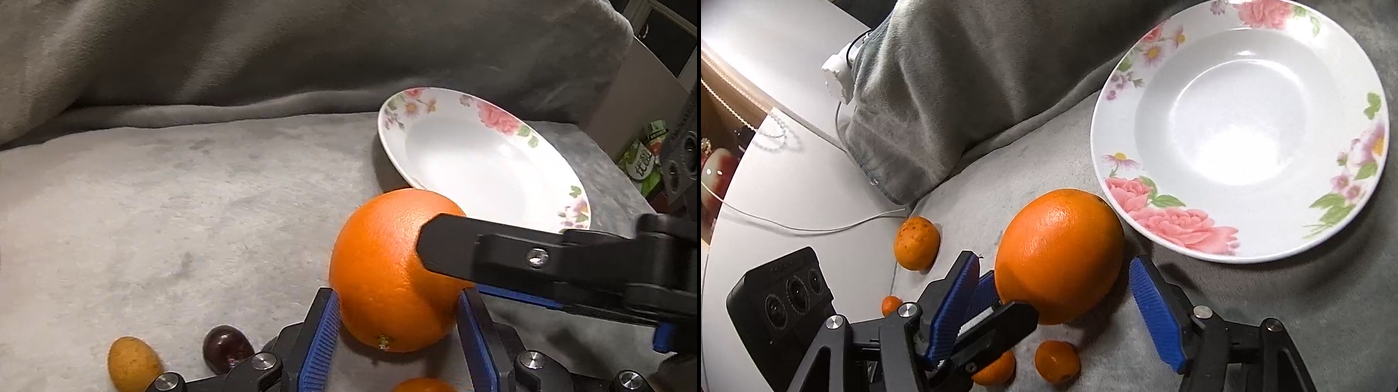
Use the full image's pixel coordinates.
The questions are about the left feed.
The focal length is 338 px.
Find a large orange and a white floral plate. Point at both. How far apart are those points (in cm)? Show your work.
Large orange: pixel (391, 270), depth ≈ 11.5 cm
White floral plate: pixel (521, 131), depth ≈ 30.2 cm
Gap in the image plane ≈ 15.3 cm
Depth gap = 30.2 - 11.5 = 18.7 cm
Total distance = √(gap in the image plane² + depth gap²) = √(15.3² + 18.7²) = 24.2 cm
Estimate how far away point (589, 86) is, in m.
0.408
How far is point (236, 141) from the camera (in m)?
0.208
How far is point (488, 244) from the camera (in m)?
0.090
